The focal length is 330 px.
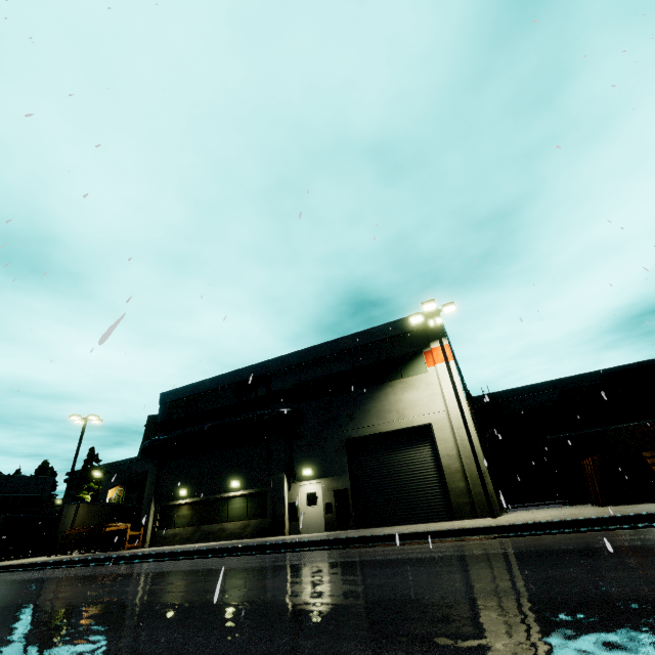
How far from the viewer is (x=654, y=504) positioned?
11539 mm

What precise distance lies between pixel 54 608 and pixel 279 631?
5.31m

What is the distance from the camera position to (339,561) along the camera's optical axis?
25.6 feet

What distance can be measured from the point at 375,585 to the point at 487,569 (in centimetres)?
183

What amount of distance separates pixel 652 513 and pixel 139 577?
43.5 ft

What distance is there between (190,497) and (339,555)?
17.0 m

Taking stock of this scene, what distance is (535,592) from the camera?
367cm

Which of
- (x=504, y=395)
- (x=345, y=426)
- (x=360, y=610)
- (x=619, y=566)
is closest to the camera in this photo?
(x=360, y=610)

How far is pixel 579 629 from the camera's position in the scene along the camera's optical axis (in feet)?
8.39

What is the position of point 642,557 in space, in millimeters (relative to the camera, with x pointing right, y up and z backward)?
(4640, -3387, -4828)

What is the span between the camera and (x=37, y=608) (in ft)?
19.4

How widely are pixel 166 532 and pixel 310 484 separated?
36.6 ft

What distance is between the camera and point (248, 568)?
8273 mm

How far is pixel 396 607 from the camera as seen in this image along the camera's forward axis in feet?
12.0

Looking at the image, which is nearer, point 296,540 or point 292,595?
point 292,595

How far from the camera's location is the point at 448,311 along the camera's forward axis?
58.4 ft

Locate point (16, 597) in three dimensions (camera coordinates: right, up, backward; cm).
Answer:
(-719, -625, -759)

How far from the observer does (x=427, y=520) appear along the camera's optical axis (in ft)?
52.0

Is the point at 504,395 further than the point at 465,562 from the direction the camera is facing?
Yes

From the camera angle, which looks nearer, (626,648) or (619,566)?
(626,648)

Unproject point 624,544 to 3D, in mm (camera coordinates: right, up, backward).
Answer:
(5419, -3964, -5969)

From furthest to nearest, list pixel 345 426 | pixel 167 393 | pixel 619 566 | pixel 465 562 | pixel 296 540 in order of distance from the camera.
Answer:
pixel 167 393
pixel 345 426
pixel 296 540
pixel 465 562
pixel 619 566

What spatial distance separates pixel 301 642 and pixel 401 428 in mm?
15769
